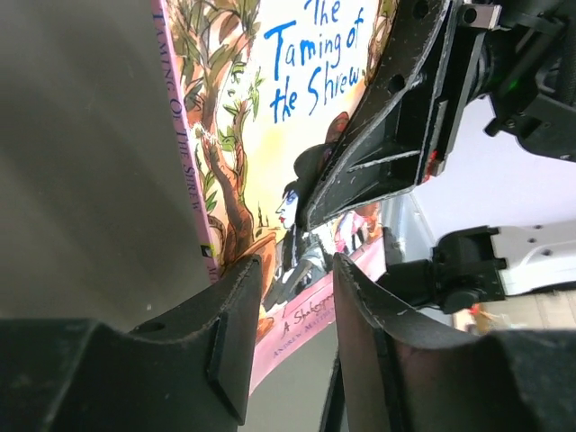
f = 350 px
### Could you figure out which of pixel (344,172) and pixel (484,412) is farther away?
pixel (344,172)

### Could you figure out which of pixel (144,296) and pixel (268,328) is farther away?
pixel (144,296)

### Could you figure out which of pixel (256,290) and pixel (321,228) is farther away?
pixel (321,228)

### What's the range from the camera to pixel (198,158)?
about 0.111 m

